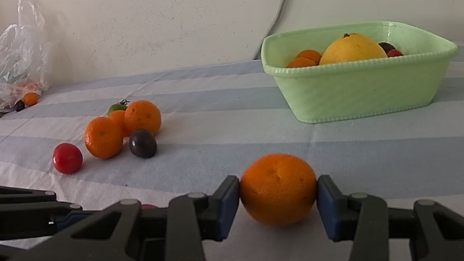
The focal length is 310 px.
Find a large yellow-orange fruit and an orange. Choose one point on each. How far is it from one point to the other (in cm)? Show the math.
Large yellow-orange fruit: at (353, 49), depth ≈ 24.7 cm
Orange: at (279, 188), depth ≈ 13.4 cm
Gap across the image ≈ 10.6 cm
Depth gap = 24.7 − 13.4 = 11.3 cm
Straight-line distance = √(gap across the image² + depth gap²) = √(10.6² + 11.3²) = 15.5 cm
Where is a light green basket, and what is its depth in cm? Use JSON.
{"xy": [360, 89], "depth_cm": 23.3}
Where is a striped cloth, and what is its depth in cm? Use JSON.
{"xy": [428, 150], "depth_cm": 19.6}
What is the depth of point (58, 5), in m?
0.49
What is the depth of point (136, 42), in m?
0.51
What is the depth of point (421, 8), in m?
0.41
